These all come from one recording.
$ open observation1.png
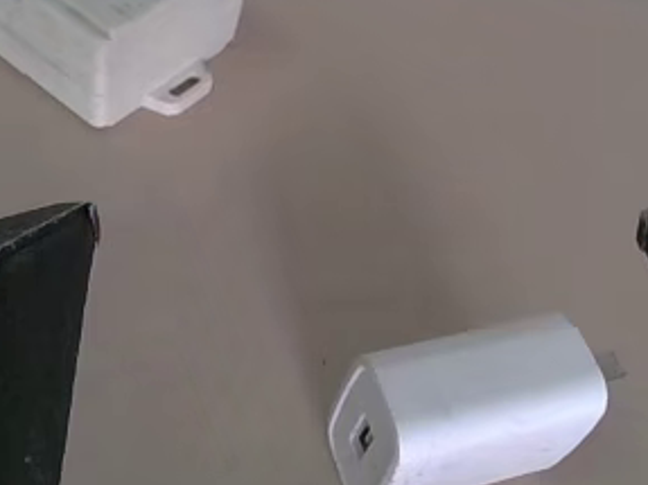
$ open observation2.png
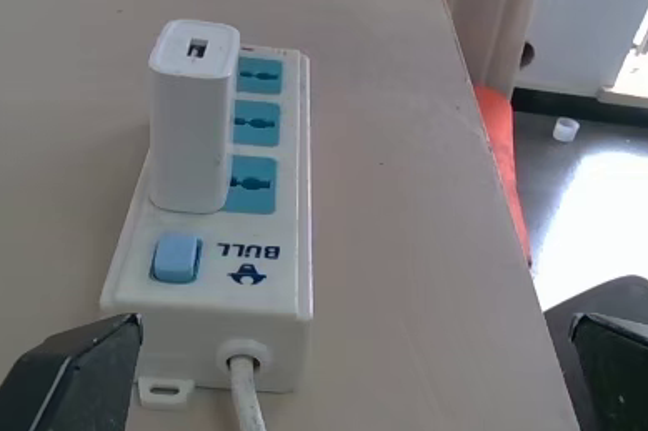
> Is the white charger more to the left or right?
left
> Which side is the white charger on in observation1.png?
right
